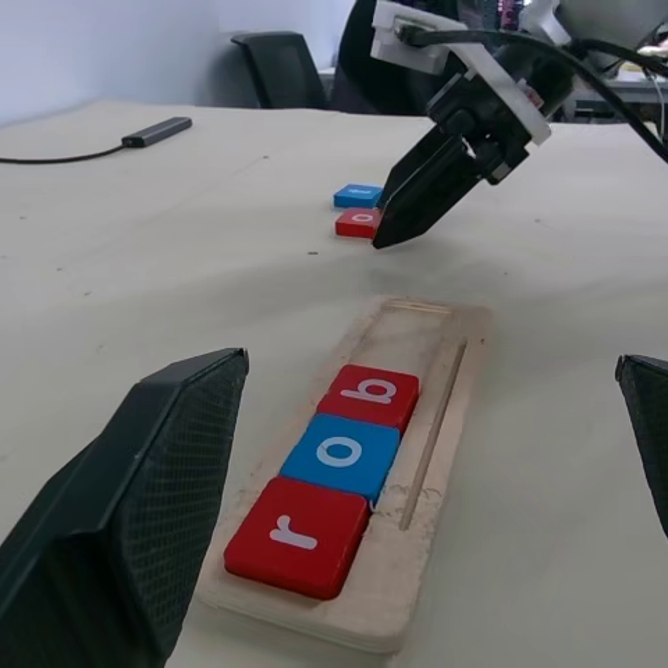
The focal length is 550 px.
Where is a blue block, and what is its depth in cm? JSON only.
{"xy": [347, 455], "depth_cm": 18.8}
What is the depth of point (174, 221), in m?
0.412
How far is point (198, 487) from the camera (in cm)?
7.6
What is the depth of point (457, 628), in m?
0.148
